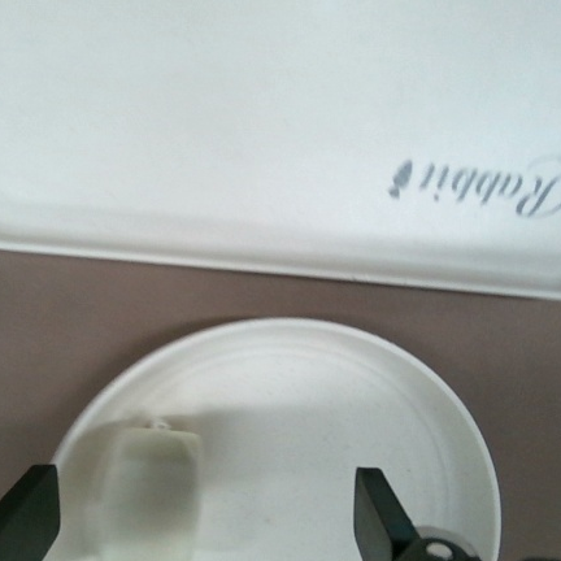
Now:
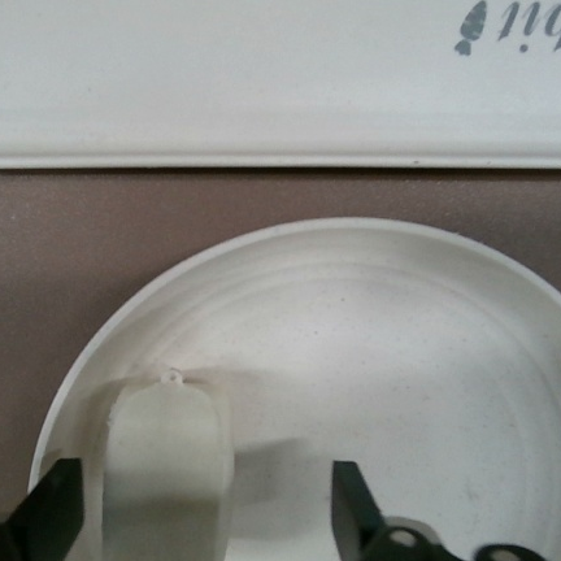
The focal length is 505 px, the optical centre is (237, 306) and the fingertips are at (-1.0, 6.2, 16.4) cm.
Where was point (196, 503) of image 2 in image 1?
[175, 520]
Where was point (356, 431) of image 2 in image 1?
[293, 469]
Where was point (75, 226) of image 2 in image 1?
[87, 299]
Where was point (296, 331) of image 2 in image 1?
[254, 391]
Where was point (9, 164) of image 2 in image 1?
[39, 249]
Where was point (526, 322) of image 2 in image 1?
[423, 398]
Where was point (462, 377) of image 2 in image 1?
[375, 433]
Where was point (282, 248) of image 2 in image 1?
[251, 334]
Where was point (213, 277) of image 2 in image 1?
[196, 350]
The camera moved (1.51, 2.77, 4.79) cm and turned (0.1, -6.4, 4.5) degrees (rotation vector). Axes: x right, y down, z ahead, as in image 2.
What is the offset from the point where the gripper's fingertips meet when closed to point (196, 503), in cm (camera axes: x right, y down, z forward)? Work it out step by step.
In image 1: (175, 520)
Lens distortion: small
Without the rotation = (175, 520) rotated by (-0.1, 6.4, -4.5) degrees = (249, 522)
Disparity in x = 249 − 196 = 53 px
Pixels from centre = 249 − 237 = 12 px
Depth = (focal length × move right − pixels from centre × move ahead) ÷ disparity = (505 × 1.51 − 12 × 4.79) ÷ 53 = (762.55 − 57.48) ÷ 53 = 705.07 ÷ 53 = 13.3 cm
Right of the camera = (x − centre x) × depth ÷ focal length = (196 − 237) × 13.3 ÷ 505 = -1.1 cm
Down from the camera = (y − centre y) × depth ÷ focal length = (503 − 306) × 13.3 ÷ 505 = 5.2 cm
Offset = (right, down, depth) − fingertips = (-1.1, 5.2, 13.3) − (-1.0, 6.2, 16.4) = (-0.1, -1.0, -3.1) cm
Would the fingertips close on that exact spot? maybe
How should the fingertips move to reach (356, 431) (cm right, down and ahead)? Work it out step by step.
In image 1: (293, 469)
Lens distortion: small
Without the rotation = (293, 469) rotated by (-0.1, 6.4, -4.5) degrees = (364, 466)
Disparity in y = 466 − 431 = 35 px
Pixels from centre = 466 − 306 = 160 px
Depth = (focal length × move down − pixels from centre × move ahead) ÷ disparity = (505 × 2.77 − 160 × 4.79) ÷ 35 = (1398.85 − 766.4) ÷ 35 = 632.45 ÷ 35 = 18.1 cm
Right of the camera = (x − centre x) × depth ÷ focal length = (356 − 237) × 18.1 ÷ 505 = 4.3 cm
Down from the camera = (y − centre y) × depth ÷ focal length = (431 − 306) × 18.1 ÷ 505 = 4.5 cm
Offset = (right, down, depth) − fingertips = (4.3, 4.5, 18.1) − (-1.0, 6.2, 16.4) = (5.3, -1.7, 1.7) cm
Would the fingertips close on that exact spot? no
